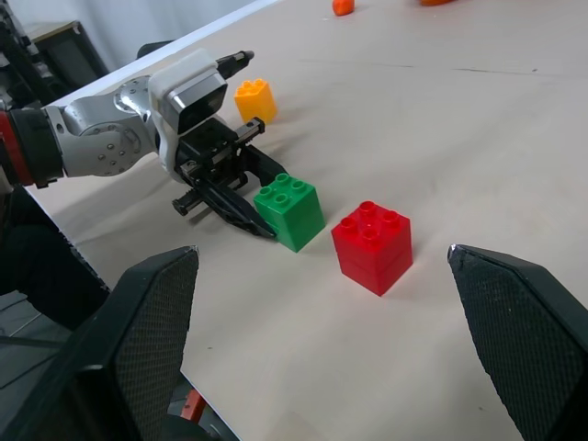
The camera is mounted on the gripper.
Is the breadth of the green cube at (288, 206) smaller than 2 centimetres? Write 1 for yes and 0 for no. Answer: 0
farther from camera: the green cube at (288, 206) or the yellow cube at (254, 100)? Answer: the yellow cube
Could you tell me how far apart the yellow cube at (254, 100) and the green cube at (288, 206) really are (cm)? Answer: roughly 19.2 centimetres
